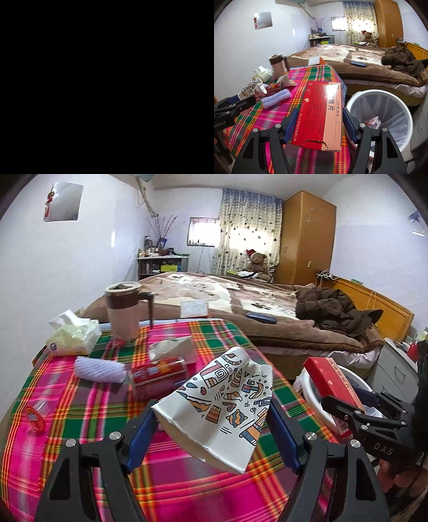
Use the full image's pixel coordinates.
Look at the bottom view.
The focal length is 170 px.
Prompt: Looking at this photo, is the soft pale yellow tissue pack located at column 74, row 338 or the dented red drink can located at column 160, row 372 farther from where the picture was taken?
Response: Probably the soft pale yellow tissue pack.

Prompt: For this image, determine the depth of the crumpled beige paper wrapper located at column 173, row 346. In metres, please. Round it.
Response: 0.28 metres from the camera.

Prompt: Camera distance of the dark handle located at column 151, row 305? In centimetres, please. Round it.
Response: The camera is 36 centimetres from the dark handle located at column 151, row 305.

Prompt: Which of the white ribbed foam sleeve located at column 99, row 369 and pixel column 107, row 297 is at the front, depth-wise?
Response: Looks like the white ribbed foam sleeve located at column 99, row 369.

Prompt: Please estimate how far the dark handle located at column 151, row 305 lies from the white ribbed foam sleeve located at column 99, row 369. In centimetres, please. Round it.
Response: Roughly 19 centimetres.

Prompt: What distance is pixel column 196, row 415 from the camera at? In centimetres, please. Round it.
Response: That's 9 centimetres.

